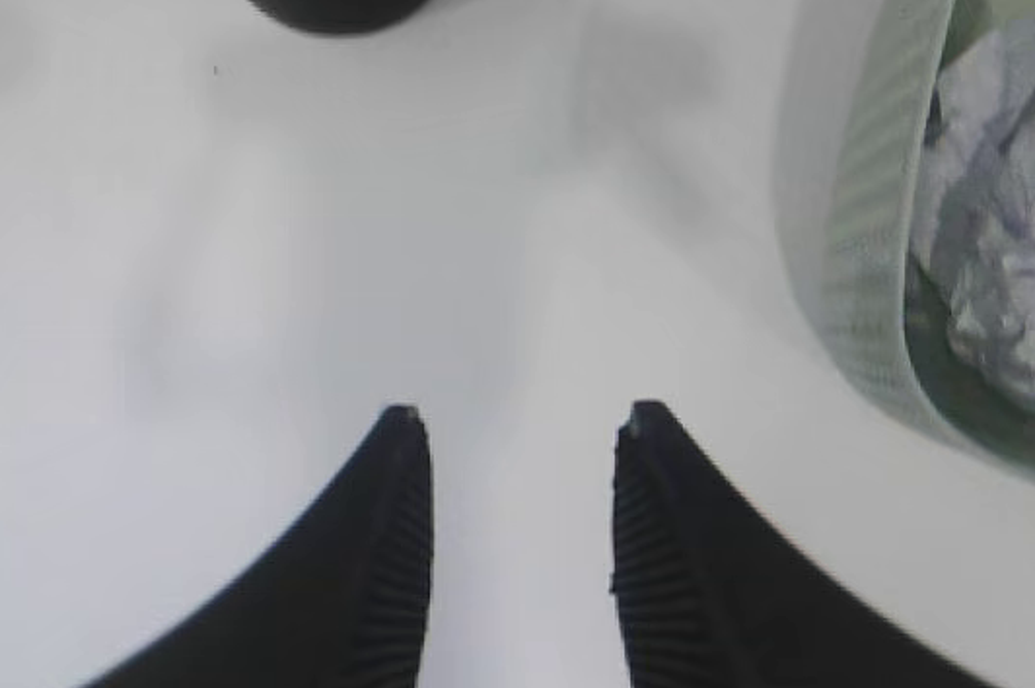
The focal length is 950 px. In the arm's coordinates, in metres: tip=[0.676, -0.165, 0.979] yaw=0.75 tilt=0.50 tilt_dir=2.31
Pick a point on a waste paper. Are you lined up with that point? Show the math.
Waste paper: at (1020, 232)
Going straight down, the gripper lands at: (505, 354)
Error right in the image ~ 0.143 m
Error up in the image ~ 0.035 m
Image right, in the arm's axes = (cos(yaw), sin(yaw)) = (cos(0.75), sin(0.75)) = (0.732, 0.682)
Image up, in the arm's axes = (-sin(yaw), cos(yaw)) = (-0.682, 0.732)
Move = error right * image right + error up * image up = 0.143 * (0.732, 0.682) + 0.035 * (-0.682, 0.732) = (0.081, 0.123) m
New position = tip + move = (0.676, -0.165) + (0.081, 0.123) = (0.757, -0.042) m
Length of the move = sqrt(0.081**2 + 0.123**2) = 0.147 m
Lined up (within 0.02 m)? 0.147 >= 0.02, so no
